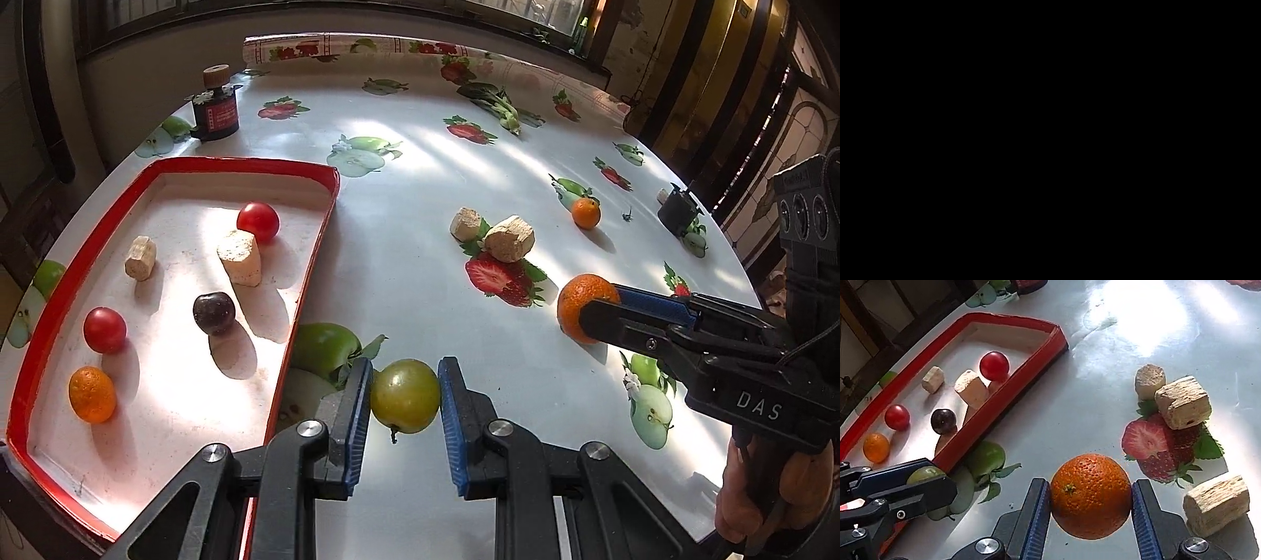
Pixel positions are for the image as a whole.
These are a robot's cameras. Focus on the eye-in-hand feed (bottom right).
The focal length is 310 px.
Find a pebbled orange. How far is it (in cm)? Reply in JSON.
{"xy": [1090, 495], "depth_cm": 11.5}
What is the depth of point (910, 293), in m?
1.775
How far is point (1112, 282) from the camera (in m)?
0.410
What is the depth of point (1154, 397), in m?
0.245
